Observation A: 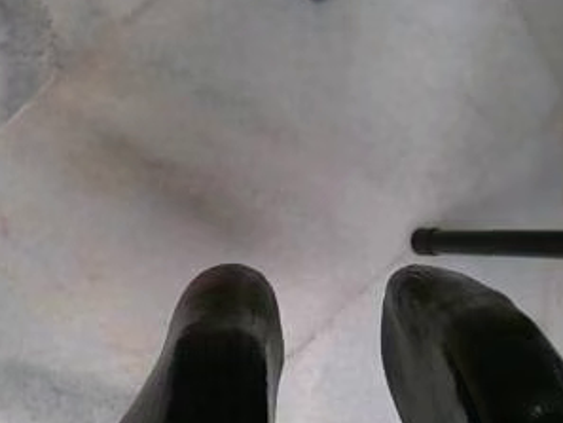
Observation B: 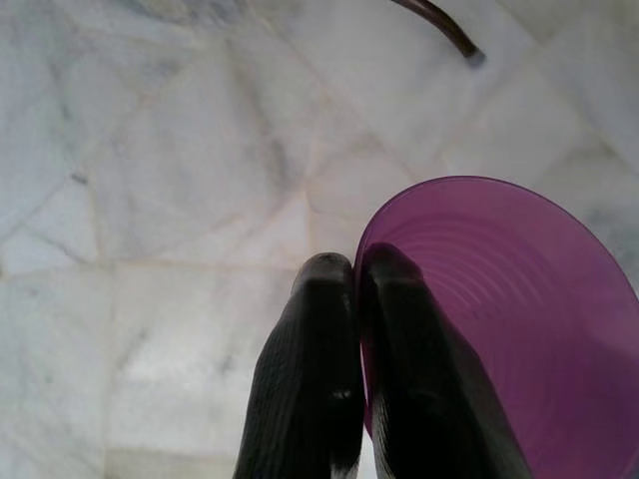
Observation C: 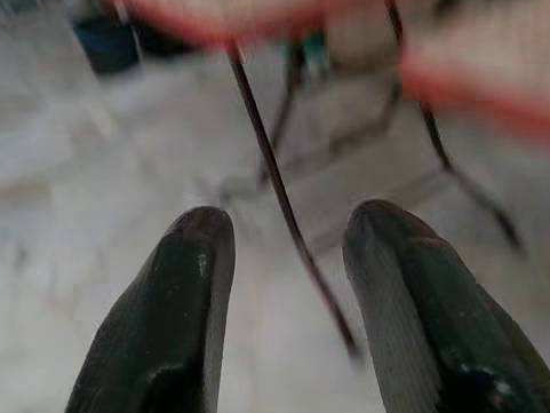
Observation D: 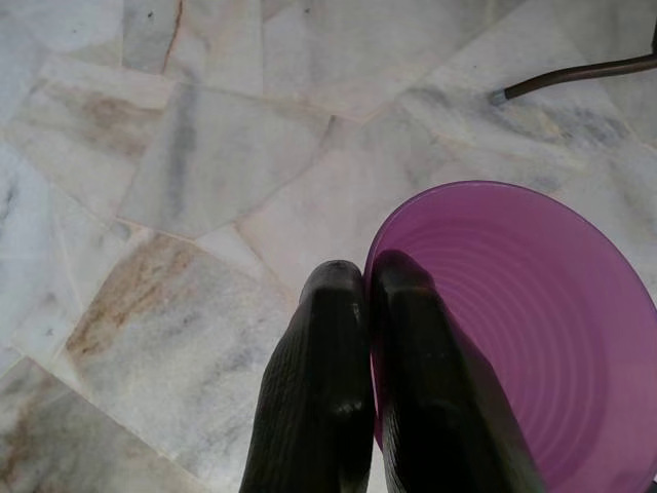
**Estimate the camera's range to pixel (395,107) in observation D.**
80.6 cm.

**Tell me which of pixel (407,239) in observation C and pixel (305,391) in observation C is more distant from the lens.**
Pixel (305,391) in observation C.

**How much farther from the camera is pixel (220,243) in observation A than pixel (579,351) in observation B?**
54.3 cm.

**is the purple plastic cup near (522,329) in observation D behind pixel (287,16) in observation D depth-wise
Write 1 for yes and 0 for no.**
0

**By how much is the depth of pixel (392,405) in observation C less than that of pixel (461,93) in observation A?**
61.3 cm.

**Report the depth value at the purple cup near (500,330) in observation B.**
13.2 cm.

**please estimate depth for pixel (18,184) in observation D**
85.6 cm.

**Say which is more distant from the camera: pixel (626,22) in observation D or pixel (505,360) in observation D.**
Pixel (626,22) in observation D.

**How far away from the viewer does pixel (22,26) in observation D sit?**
96.3 cm.

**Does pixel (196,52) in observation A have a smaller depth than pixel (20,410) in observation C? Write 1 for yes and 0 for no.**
1

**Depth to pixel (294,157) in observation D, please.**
79.7 cm.

